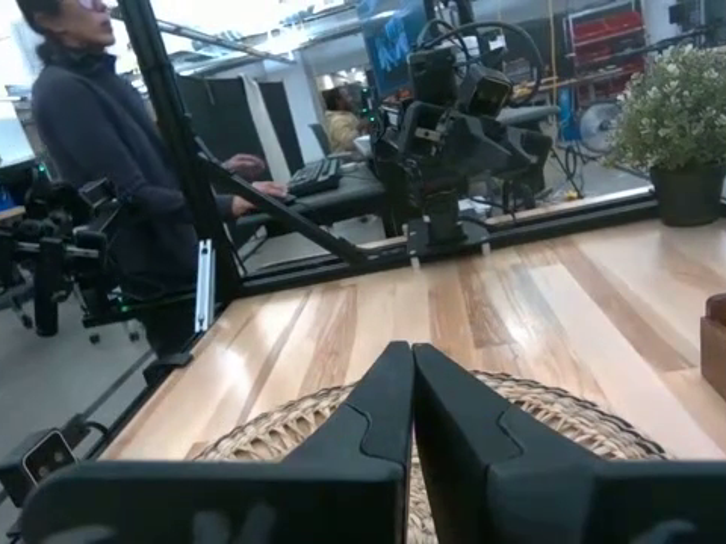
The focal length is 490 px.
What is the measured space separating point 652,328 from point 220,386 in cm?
43.4

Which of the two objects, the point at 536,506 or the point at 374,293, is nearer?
the point at 536,506

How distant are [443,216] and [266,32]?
13.797 ft

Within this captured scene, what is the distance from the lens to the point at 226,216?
0.79m

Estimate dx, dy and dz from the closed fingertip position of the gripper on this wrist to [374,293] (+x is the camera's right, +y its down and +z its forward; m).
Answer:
(0.005, 0.011, 0.574)

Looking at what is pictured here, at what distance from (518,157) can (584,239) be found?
22.0cm

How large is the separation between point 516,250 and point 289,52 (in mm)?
4232

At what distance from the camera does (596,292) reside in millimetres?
528

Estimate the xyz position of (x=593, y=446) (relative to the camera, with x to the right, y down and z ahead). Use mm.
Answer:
(153, 116, 322)

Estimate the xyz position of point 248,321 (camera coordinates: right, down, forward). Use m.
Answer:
(-0.162, 0.070, 0.696)

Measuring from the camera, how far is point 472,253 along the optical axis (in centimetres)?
74.0

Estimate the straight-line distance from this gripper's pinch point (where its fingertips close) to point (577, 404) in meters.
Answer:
0.30

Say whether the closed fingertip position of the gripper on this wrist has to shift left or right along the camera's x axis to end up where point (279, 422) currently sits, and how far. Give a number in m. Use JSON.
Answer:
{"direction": "left", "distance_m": 0.086}

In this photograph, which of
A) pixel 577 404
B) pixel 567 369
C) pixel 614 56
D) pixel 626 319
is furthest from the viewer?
pixel 614 56

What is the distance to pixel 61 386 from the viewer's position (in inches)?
107.86

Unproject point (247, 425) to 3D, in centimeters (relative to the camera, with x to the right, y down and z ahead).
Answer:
(-10.4, 13.9, 44.2)

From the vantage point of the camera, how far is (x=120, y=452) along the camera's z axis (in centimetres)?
45.3

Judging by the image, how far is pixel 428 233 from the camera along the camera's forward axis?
75.3 centimetres

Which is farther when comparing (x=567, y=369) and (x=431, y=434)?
(x=567, y=369)

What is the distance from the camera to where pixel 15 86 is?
4279mm

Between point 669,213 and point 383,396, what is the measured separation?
27.85 inches

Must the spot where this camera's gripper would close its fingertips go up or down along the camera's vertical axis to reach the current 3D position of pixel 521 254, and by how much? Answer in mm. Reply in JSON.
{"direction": "up", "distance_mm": 44}

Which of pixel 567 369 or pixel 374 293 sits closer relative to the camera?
pixel 567 369

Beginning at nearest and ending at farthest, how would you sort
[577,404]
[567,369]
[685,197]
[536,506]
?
1. [536,506]
2. [577,404]
3. [567,369]
4. [685,197]

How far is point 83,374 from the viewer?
9.274 feet

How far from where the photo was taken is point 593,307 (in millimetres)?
501

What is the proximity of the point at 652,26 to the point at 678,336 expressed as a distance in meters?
4.29
